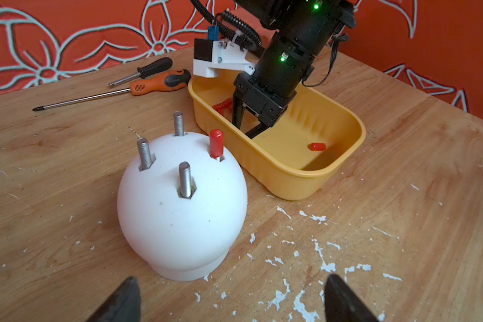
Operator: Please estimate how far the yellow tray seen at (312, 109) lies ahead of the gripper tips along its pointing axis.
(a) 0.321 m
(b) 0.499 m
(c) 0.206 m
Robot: (a)
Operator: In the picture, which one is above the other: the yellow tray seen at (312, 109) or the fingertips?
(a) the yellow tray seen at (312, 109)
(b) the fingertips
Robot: (a)
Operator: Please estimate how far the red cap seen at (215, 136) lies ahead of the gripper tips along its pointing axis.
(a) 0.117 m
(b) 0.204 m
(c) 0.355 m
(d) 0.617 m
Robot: (a)
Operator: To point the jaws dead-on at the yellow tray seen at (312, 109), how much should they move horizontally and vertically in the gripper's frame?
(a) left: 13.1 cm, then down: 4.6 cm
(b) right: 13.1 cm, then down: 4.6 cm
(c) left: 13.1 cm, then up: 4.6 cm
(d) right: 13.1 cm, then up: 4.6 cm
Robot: (b)
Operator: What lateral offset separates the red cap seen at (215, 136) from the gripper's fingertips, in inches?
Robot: Left: 0.5 in.
